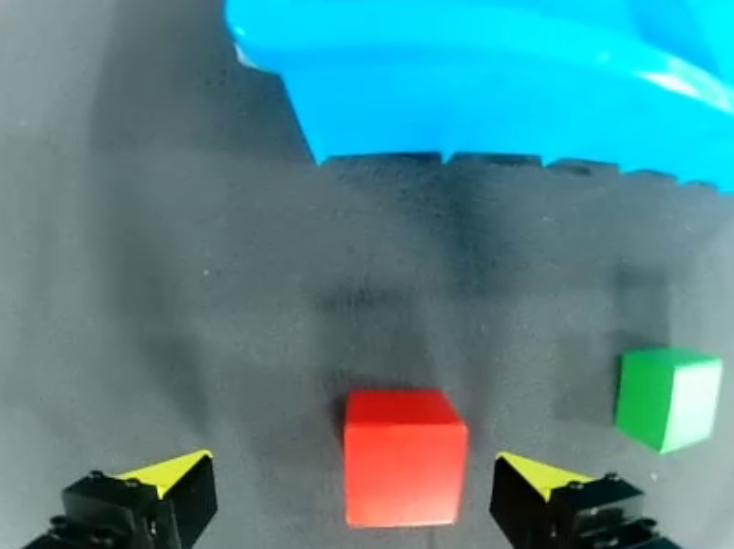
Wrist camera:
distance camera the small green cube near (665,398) Roughly 8.9 cm from the viewpoint.
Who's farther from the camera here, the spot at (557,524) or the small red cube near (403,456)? Looks like the small red cube near (403,456).
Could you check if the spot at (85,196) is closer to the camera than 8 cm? no
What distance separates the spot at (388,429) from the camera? Somewhere near 8.3 cm.
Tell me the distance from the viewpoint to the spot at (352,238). Around 11.2 cm.
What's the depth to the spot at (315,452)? About 10.9 cm from the camera.
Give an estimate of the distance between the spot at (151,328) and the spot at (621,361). It's about 16.1 cm.
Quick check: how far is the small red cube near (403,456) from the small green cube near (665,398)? 8.6 cm or so.
